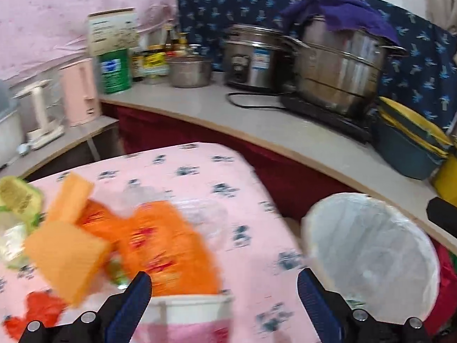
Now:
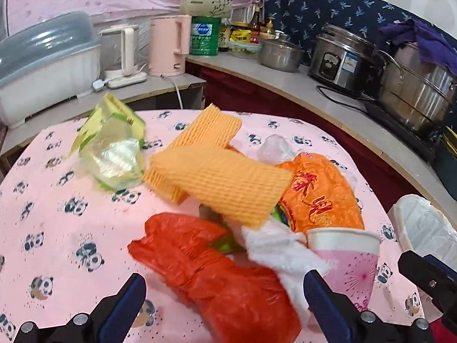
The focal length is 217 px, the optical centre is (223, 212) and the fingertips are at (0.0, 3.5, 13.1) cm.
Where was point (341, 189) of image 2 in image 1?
[184, 238]
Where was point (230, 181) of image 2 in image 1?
[61, 261]
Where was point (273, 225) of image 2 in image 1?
[95, 299]
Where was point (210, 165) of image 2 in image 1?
[51, 246]
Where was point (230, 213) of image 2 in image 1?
[60, 293]
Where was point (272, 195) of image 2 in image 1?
[85, 272]
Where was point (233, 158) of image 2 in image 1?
[68, 235]
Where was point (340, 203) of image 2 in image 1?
[184, 255]
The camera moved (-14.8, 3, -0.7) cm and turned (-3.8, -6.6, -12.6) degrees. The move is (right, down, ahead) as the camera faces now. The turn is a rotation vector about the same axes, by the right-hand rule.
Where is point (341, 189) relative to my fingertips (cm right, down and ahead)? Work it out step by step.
Same point in image 1: (184, 238)
Lens distortion: too large to triangulate
Estimated depth ≈ 21.3 cm
Right of the camera ≈ 13.1 cm
Down from the camera ≈ -2.5 cm
Offset = (right, down, depth) - fingertips = (13.1, -2.5, 21.3) - (0.0, 3.5, 13.1) = (13.1, -6.0, 8.2) cm
Between the fingers? no
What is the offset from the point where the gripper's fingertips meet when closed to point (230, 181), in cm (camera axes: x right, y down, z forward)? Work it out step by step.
Same point in image 1: (61, 261)
Lens distortion: too large to triangulate
Estimated depth ≈ 18.5 cm
Right of the camera = (x - centre x) × depth / focal length = (230 - 223) × 18.5 / 217 = 0.6 cm
Down from the camera = (y - centre y) × depth / focal length = (181 - 212) × 18.5 / 217 = -2.6 cm
Offset = (right, down, depth) - fingertips = (0.6, -2.6, 18.5) - (0.0, 3.5, 13.1) = (0.6, -6.1, 5.4) cm
Between the fingers? no
